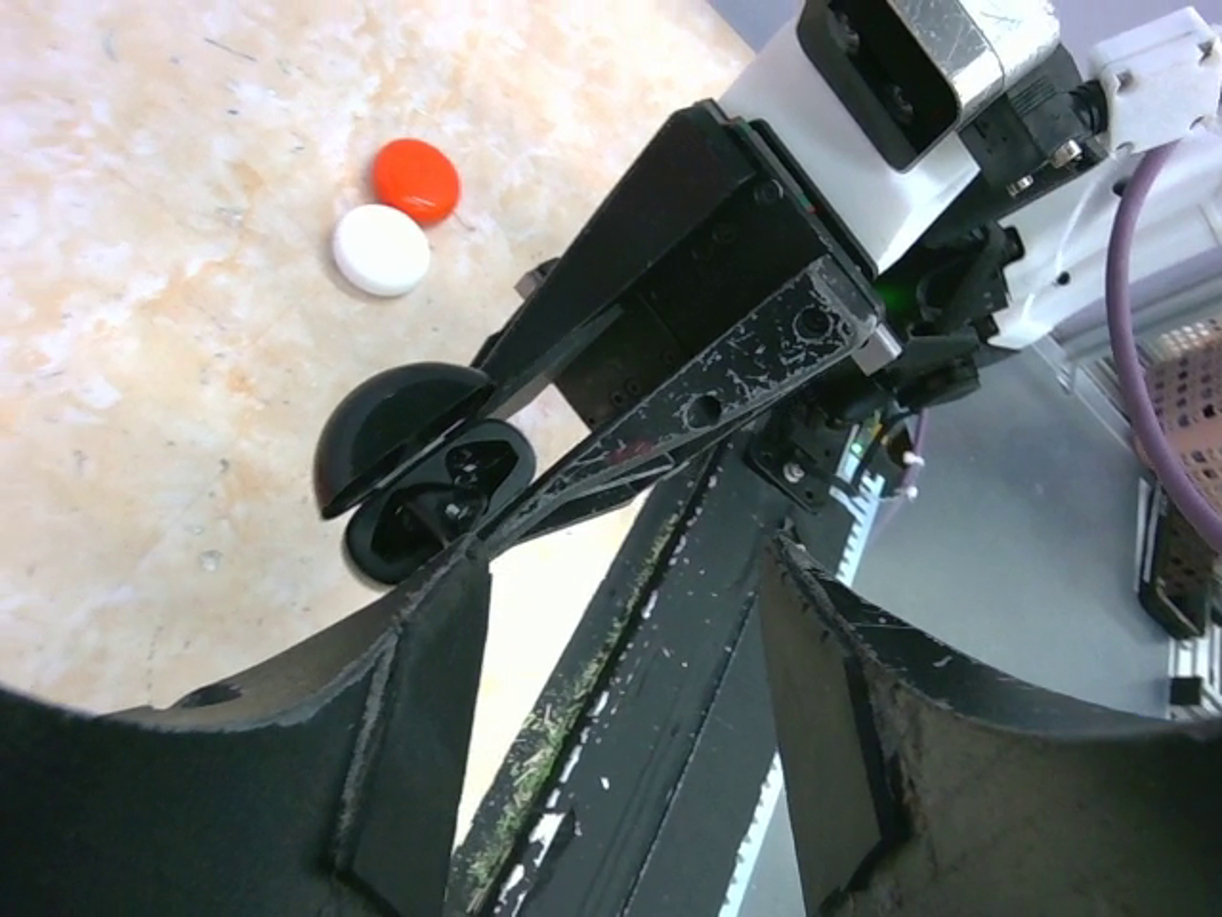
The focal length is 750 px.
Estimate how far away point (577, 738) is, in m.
0.384
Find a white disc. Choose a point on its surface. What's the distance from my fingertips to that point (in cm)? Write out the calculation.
Where the fingertips would meet: at (625, 555), depth: about 14.9 cm
White disc: at (379, 247), depth: about 38.3 cm
Ahead = object depth - fingertip depth = 38.3 - 14.9 = 23.4 cm
Right of the fingertips: about -12.5 cm
Down from the fingertips: about -12.8 cm
Straight-line distance = sqrt(ahead^2 + right^2 + down^2) = sqrt(23.4^2 + (-12.5)^2 + (-12.8)^2) = 29.5 cm
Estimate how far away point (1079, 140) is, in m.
0.142
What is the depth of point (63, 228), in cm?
32.8
